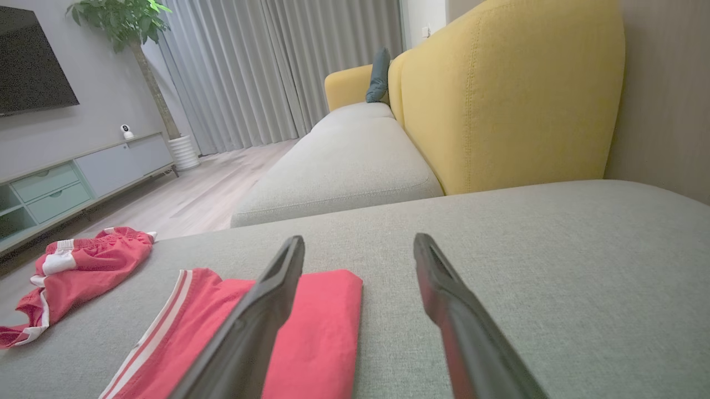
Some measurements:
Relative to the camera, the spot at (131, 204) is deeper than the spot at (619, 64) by 6 ft.
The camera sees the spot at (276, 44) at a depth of 11 ft.
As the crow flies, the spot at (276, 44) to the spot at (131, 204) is 8 ft.
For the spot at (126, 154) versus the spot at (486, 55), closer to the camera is the spot at (486, 55).
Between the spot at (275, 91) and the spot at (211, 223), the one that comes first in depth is the spot at (211, 223).
